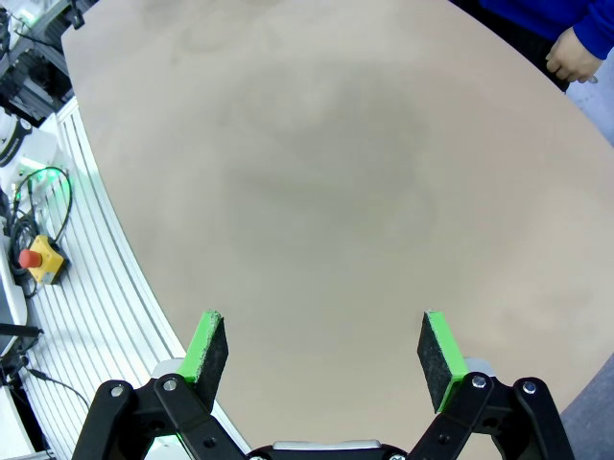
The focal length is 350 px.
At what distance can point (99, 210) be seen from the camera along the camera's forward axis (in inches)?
24.96

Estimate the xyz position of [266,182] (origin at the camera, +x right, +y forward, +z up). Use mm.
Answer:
(-47, 408, 65)

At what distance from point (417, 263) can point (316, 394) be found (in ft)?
0.575

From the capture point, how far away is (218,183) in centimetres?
42.1

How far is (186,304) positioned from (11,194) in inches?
27.20

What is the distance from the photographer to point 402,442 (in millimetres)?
311

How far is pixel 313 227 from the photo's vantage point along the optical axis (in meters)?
0.384

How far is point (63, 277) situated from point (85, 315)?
0.114 metres

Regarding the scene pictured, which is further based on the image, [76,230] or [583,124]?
[76,230]

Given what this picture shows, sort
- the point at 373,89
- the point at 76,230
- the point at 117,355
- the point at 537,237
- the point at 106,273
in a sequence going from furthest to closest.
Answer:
the point at 76,230 > the point at 106,273 > the point at 117,355 > the point at 373,89 > the point at 537,237

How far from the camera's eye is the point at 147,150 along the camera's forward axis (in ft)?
1.506

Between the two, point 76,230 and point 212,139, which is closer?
point 212,139

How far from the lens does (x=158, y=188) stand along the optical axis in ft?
1.437

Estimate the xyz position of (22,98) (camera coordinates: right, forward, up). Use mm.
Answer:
(-1624, 1390, 799)

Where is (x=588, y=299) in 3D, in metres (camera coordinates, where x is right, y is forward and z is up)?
(0.326, 0.301, -0.071)

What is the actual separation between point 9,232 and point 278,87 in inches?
31.57

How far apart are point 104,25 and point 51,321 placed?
26.59 inches

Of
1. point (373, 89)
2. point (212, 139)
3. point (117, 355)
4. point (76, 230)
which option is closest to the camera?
point (373, 89)

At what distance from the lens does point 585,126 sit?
1.129 ft

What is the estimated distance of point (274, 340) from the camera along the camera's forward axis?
0.363 m

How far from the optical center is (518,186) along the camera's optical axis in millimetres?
349

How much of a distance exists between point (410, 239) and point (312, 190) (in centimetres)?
12.3

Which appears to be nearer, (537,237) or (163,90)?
(537,237)
